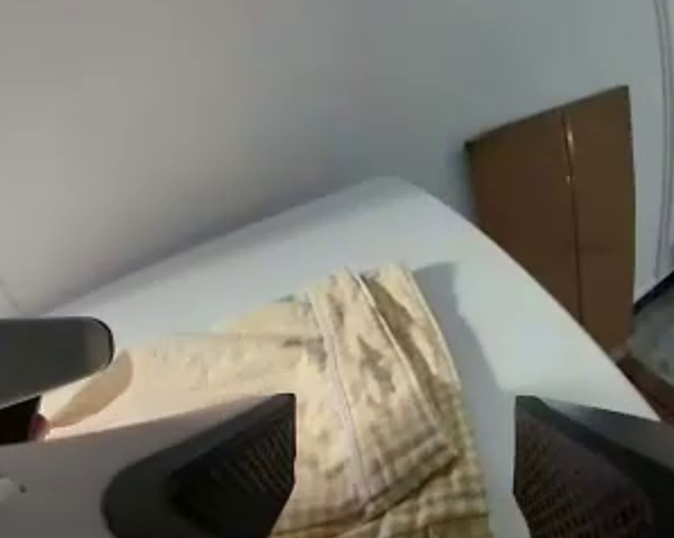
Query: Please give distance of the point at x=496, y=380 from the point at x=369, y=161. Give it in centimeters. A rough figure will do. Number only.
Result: 56
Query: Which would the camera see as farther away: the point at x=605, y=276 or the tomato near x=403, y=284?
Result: no tomato in this image
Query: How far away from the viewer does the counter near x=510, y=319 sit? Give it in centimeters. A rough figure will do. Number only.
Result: 19
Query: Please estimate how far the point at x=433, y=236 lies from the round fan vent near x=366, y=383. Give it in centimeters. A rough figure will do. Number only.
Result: no round fan vent visible
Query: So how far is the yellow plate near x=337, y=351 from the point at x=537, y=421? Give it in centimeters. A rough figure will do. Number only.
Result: not visible
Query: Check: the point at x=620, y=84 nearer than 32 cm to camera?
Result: no
